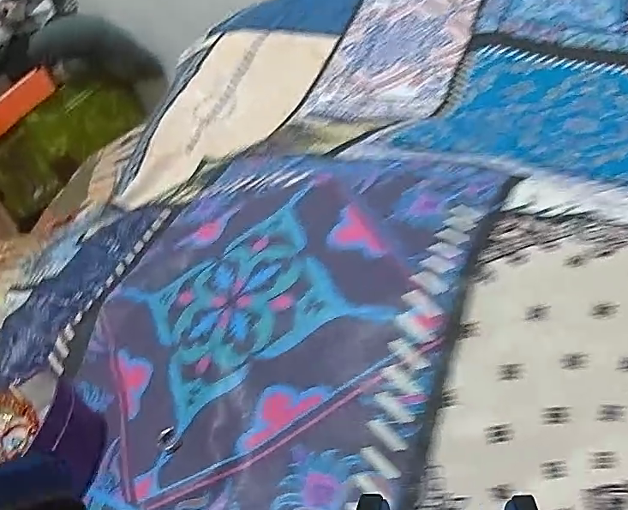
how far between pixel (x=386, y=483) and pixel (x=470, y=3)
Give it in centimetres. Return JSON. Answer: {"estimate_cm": 60.0}
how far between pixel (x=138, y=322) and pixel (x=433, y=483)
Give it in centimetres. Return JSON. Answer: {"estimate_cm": 17.7}
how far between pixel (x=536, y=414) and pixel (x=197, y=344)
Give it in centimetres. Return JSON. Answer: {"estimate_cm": 15.4}
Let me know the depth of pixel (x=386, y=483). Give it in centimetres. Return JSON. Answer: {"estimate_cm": 16.9}
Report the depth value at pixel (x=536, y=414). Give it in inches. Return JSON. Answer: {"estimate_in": 6.4}
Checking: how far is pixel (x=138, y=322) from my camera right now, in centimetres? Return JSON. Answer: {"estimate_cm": 27.1}
